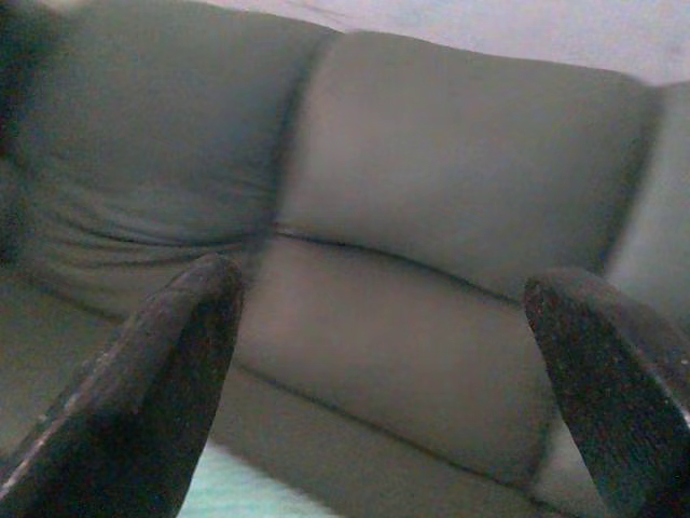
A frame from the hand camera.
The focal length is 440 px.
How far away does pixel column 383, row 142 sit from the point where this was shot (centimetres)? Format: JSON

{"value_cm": 63.6}

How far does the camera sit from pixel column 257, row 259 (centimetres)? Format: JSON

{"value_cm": 77.7}

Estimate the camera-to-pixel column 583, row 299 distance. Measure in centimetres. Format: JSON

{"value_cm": 8.0}

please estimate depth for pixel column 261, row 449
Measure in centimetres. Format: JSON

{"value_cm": 58.6}

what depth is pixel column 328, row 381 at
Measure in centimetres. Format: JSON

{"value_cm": 67.7}

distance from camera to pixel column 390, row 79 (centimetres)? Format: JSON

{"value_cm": 64.8}

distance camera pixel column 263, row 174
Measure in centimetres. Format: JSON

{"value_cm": 74.1}

